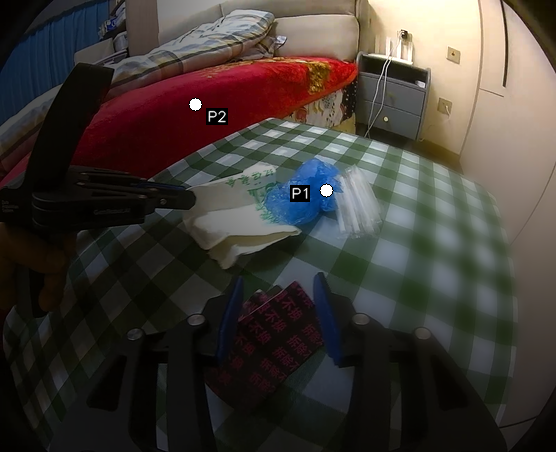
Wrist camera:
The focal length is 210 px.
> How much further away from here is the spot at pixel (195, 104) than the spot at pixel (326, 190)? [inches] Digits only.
3.7
